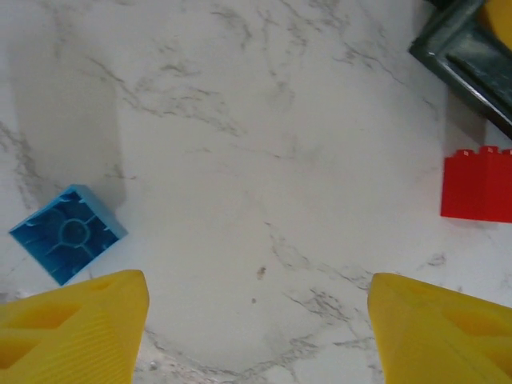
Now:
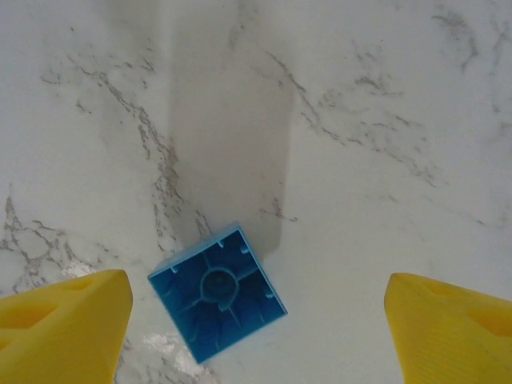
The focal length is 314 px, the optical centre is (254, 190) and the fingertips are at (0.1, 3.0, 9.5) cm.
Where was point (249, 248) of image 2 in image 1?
[86, 200]
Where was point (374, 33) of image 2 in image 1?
[168, 31]
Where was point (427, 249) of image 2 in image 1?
[241, 182]
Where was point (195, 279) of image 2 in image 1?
[57, 232]
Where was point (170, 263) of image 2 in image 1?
[26, 219]
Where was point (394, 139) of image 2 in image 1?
[200, 106]
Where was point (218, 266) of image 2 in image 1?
[70, 219]
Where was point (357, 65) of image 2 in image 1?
[160, 56]
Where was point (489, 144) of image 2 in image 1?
[273, 99]
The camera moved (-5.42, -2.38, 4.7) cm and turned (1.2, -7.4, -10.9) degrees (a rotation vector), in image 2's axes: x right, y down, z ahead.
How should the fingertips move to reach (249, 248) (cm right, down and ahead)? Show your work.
In image 1: (86, 200)
Lens distortion: small
Without the rotation = (86, 200) rotated by (-1.2, 7.4, 10.9) degrees = (135, 179)
Parallax in x = 135 − 249 = -114 px
Pixels from centre = 135 − 254 = -119 px
Depth = (focal length × move right − pixels from centre × move ahead) ÷ parallax = (314 × (-5.42) − (-119) × 4.7) ÷ (-114) = (-1701.88 − (-559.3)) ÷ (-114) = -1142.58 ÷ (-114) = 10.0 cm
Right of the camera = (x − centre x) × depth ÷ focal length = (249 − 254) × 10.0 ÷ 314 = -0.2 cm
Down from the camera = (y − centre y) × depth ÷ focal length = (248 − 190) × 10.0 ÷ 314 = 1.8 cm
Offset = (right, down, depth) − fingertips = (-0.2, 1.8, 10.0) − (0.1, 3.0, 9.5) = (-0.3, -1.2, 0.5) cm
Between the fingers? maybe
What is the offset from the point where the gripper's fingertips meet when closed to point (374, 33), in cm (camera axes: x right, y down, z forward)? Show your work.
In image 1: (168, 31)
Lens distortion: small
Without the rotation = (168, 31) rotated by (-1.2, 7.4, 10.9) degrees = (240, 33)
Parallax in x = 240 − 374 = -134 px
Pixels from centre = 240 − 254 = -14 px
Depth = (focal length × move right − pixels from centre × move ahead) ÷ parallax = (314 × (-5.42) − (-14) × 4.7) ÷ (-134) = (-1701.88 − (-65.8)) ÷ (-134) = -1636.08 ÷ (-134) = 12.2 cm
Right of the camera = (x − centre x) × depth ÷ focal length = (374 − 254) × 12.2 ÷ 314 = 4.7 cm
Down from the camera = (y − centre y) × depth ÷ focal length = (33 − 190) × 12.2 ÷ 314 = -6.1 cm
Offset = (right, down, depth) − fingertips = (4.7, -6.1, 12.2) − (0.1, 3.0, 9.5) = (4.6, -9.1, 2.7) cm
Between the fingers? no
